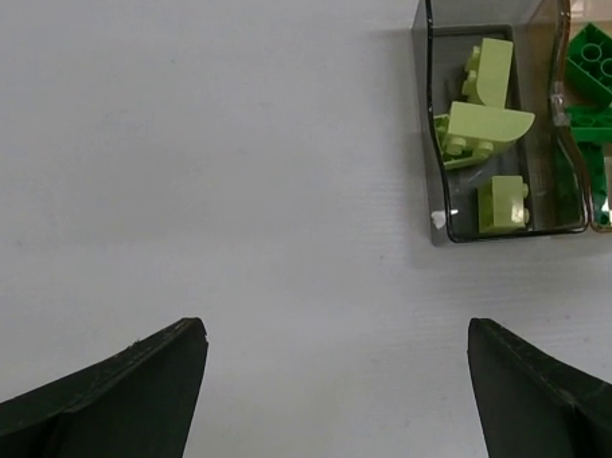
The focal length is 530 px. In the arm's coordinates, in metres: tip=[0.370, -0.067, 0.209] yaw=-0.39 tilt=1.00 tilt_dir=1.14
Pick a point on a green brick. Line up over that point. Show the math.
Green brick: pixel (601, 66)
Spot straight below the gripper: (330, 331)
Error right in the image ≈ 0.176 m
Error up in the image ≈ 0.167 m
Image right, in the arm's axes = (cos(yaw), sin(yaw)) = (cos(-0.39), sin(-0.39)) = (0.925, -0.380)
Image up, in the arm's axes = (-sin(yaw), cos(yaw)) = (0.380, 0.925)
Move = error right · image right + error up · image up = 0.176 · (0.925, -0.380) + 0.167 · (0.380, 0.925) = (0.226, 0.088) m
New position = tip + move = (0.370, -0.067) + (0.226, 0.088) = (0.596, 0.021) m
Length of the move = √(0.226² + 0.088²) = 0.243 m
Lined up to begin with (within 0.02 m)? 0.243 ≥ 0.02, so no
